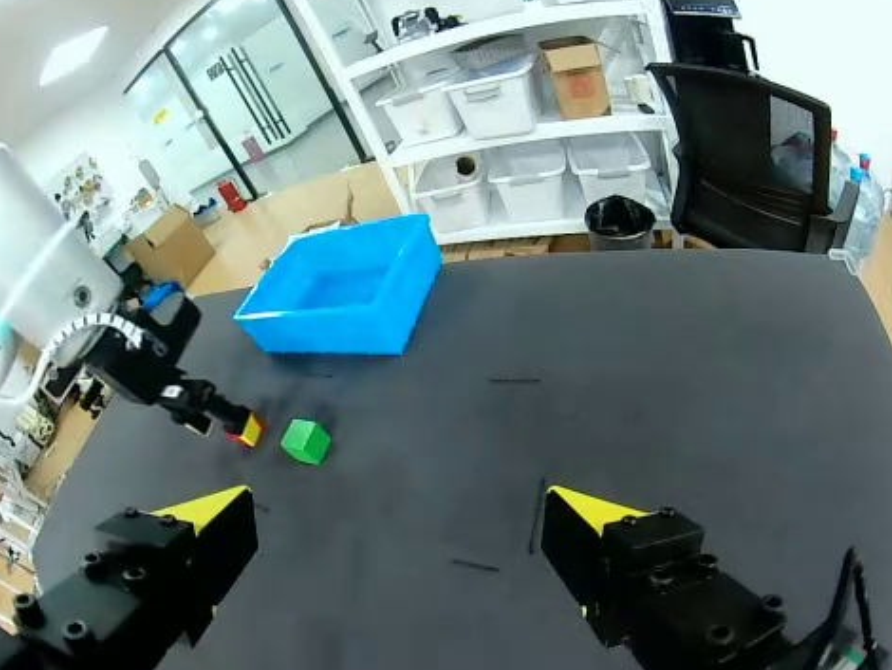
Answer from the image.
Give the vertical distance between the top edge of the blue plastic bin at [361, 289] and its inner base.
6.9 centimeters

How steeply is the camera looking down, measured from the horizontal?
42°

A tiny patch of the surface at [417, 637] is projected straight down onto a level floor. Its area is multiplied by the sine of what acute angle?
90°

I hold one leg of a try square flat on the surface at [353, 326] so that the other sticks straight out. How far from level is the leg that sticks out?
2°

